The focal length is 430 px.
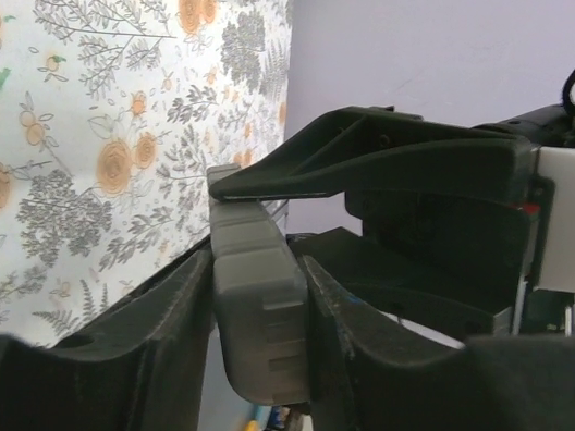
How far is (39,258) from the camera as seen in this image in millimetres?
245

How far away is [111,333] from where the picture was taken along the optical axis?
0.250 ft

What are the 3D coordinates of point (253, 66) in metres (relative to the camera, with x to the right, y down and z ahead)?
(-0.046, -0.196, 0.560)

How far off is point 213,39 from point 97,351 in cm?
42.1

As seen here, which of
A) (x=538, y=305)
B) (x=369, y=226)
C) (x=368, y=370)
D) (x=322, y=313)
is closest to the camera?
(x=368, y=370)

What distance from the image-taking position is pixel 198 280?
11.7 centimetres

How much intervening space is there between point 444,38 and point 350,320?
28.65 inches

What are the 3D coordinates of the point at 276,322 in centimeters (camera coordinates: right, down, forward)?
(-0.3, 2.7, 11.0)

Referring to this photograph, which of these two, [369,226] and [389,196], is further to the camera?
[369,226]

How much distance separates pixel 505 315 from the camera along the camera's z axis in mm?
175

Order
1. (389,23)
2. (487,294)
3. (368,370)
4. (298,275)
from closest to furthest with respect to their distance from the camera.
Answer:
1. (368,370)
2. (298,275)
3. (487,294)
4. (389,23)

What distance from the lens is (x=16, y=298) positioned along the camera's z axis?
23.3 centimetres

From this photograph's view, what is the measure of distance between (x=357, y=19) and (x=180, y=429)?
2.442ft

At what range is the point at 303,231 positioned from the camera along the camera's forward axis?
34.11 inches

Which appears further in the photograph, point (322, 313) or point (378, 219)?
point (378, 219)

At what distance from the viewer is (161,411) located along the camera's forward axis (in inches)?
3.04

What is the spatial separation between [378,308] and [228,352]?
0.103 metres

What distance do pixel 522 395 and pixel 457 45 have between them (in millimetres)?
770

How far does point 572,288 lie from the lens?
0.172m

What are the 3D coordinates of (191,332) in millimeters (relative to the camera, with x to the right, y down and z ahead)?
(-25, 30, 107)

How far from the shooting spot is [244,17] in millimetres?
504

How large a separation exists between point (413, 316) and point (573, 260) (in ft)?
0.212

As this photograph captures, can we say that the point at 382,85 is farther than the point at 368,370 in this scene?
Yes
